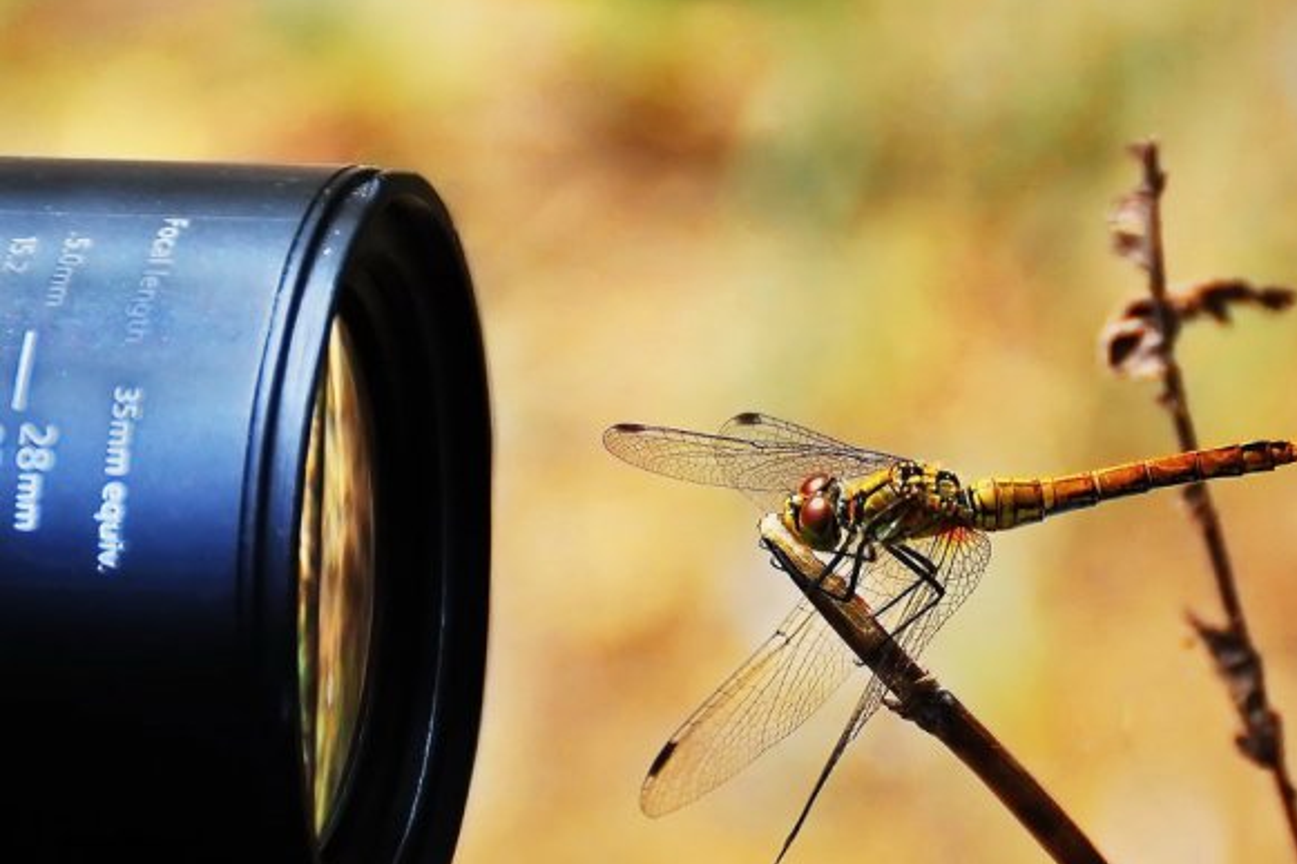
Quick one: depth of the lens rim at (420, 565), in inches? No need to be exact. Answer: Its depth is about 9in.
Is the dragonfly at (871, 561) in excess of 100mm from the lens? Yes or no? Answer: Yes
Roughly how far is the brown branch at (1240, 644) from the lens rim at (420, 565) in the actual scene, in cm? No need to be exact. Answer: approx 6cm
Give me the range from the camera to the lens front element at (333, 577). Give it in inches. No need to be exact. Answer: That's 9in.
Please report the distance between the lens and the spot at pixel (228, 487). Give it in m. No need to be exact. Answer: About 0.19m from the camera.
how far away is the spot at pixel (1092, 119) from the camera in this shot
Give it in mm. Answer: Approximately 301mm.
